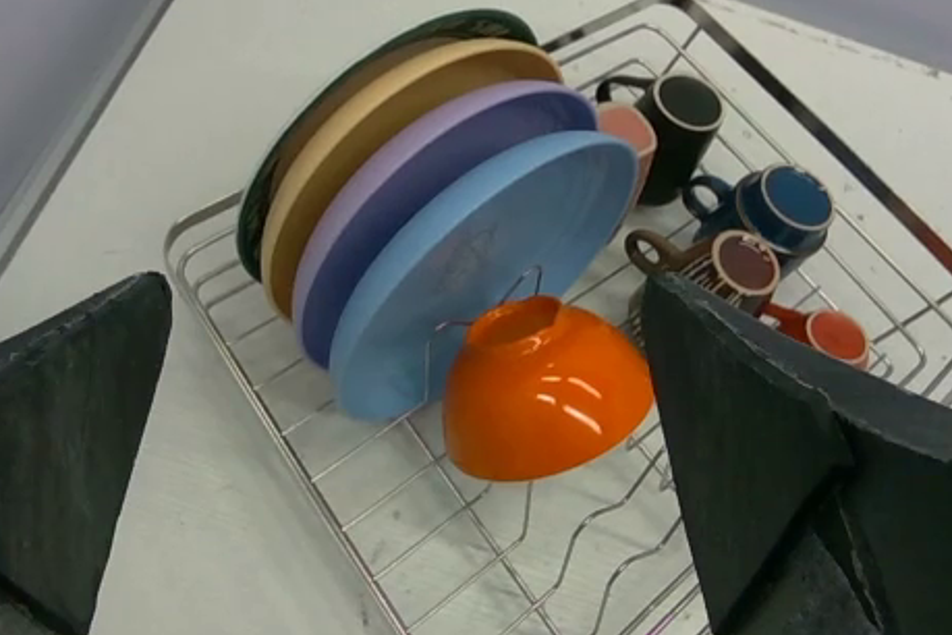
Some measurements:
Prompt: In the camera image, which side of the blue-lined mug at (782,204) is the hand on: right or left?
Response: Left

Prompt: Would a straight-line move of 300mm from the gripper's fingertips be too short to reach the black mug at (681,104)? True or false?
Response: True

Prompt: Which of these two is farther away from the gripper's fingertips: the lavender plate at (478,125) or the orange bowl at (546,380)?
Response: The orange bowl

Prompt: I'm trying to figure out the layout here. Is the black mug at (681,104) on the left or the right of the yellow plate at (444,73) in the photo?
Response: Right

